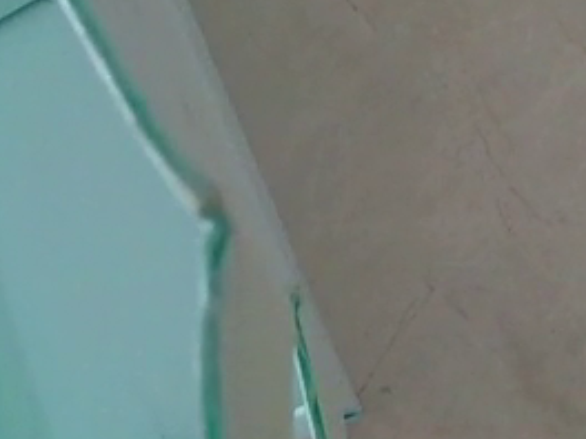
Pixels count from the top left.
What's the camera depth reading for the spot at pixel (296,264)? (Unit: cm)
22.3
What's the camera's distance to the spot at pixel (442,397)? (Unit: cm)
20.7
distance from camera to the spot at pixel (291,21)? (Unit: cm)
23.7
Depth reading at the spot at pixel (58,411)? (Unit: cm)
23.1
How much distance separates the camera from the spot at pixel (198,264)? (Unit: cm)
22.9
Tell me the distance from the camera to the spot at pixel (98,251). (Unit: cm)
23.8
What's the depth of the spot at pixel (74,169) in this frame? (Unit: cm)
24.4
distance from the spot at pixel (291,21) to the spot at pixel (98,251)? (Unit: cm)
8.2
